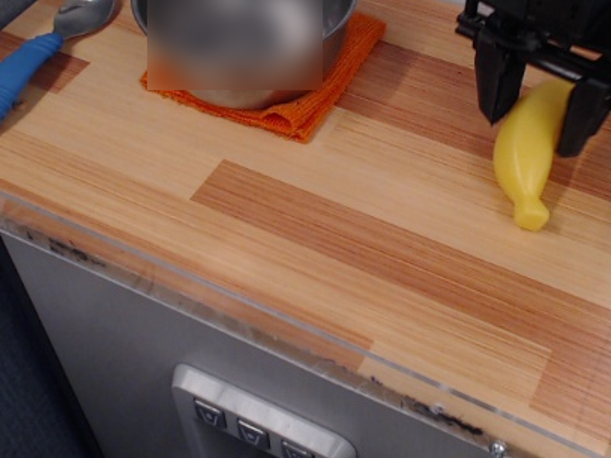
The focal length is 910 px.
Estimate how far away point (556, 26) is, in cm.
40.1
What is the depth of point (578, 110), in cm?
41.5
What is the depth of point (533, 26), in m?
0.408
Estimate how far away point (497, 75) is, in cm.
43.3
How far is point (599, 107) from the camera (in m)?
0.407
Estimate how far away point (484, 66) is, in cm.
43.6
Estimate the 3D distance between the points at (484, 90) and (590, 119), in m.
0.057
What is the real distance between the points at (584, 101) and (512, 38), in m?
0.046
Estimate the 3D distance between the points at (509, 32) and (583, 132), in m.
0.058
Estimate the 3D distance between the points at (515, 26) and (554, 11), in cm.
3.9
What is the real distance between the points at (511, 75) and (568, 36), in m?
0.053
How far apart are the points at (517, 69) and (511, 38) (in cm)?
2.8
